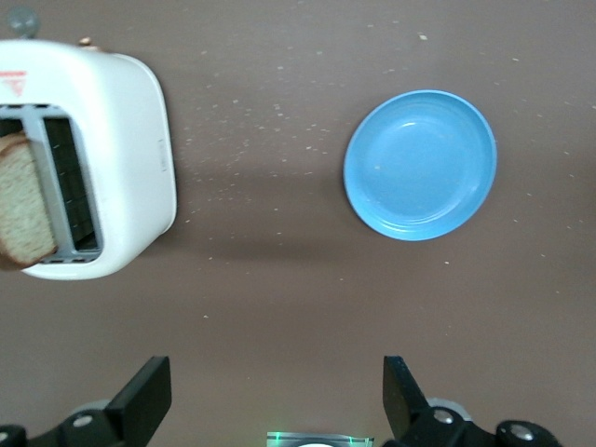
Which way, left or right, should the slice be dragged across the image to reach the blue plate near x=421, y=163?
right
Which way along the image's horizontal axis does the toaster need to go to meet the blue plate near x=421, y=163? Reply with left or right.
right
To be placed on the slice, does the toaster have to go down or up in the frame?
down
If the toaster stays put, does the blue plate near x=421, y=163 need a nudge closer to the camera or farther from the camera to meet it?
closer
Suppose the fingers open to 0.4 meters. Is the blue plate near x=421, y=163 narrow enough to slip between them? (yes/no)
yes
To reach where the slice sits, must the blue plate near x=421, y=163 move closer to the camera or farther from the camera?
closer
